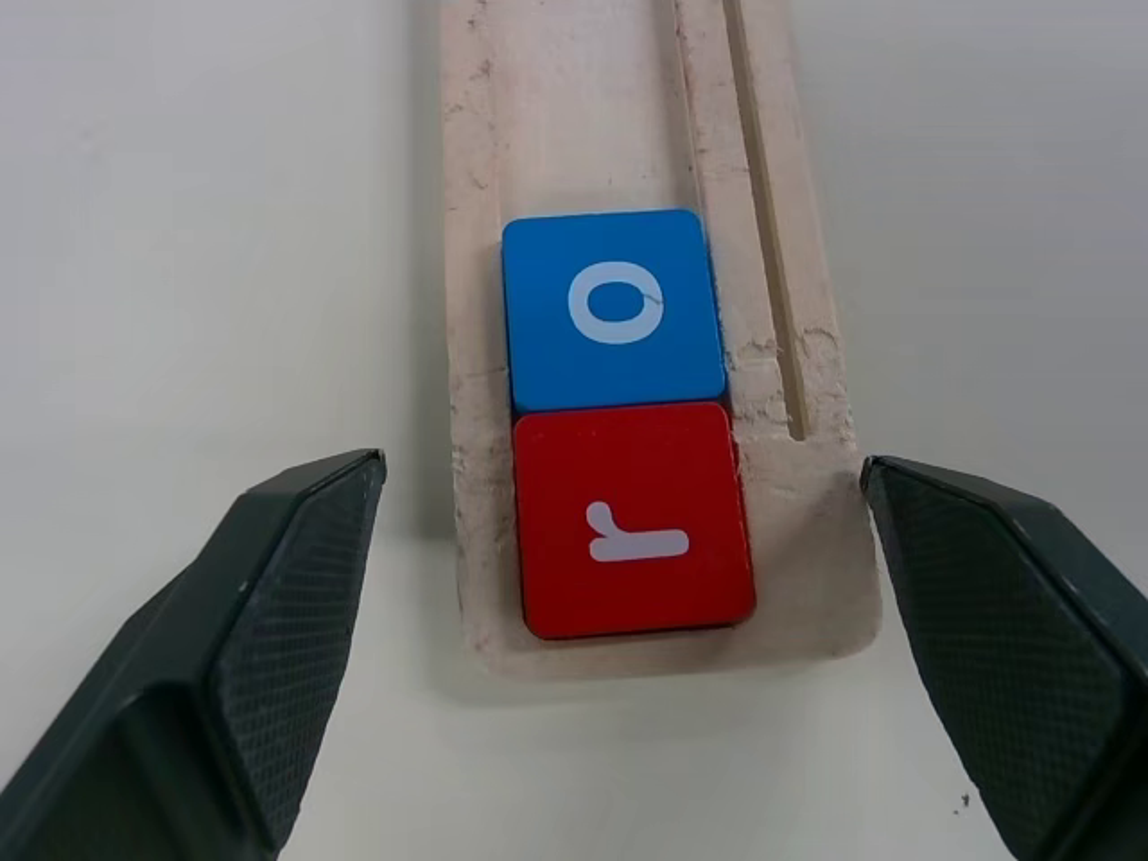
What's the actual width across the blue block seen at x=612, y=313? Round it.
3 cm.
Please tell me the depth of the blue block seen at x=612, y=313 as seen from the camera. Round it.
10 cm.
